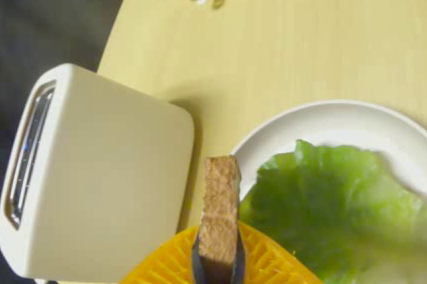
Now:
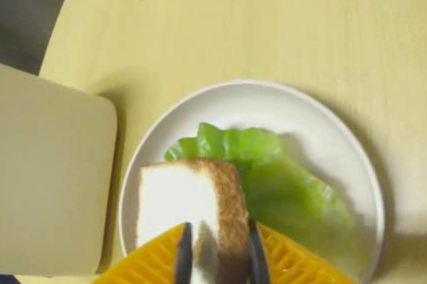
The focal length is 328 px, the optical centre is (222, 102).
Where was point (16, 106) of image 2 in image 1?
[99, 111]
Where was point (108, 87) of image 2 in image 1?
[182, 96]
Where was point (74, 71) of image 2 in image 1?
[139, 77]
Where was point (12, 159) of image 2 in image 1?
[94, 166]
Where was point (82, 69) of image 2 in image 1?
[149, 75]
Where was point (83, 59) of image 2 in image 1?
[150, 66]
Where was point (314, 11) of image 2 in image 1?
[400, 34]
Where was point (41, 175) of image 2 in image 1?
[122, 183]
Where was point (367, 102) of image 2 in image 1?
out of view
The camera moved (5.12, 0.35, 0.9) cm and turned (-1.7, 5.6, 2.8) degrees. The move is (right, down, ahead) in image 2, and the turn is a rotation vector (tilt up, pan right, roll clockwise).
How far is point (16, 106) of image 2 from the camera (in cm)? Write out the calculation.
In image 1: (99, 111)
Lens distortion: too large to triangulate
Depth by eye ~ 24.5 cm
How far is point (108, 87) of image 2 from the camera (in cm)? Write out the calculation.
In image 1: (182, 96)
Lens distortion: too large to triangulate
Depth by eye ~ 39.9 cm
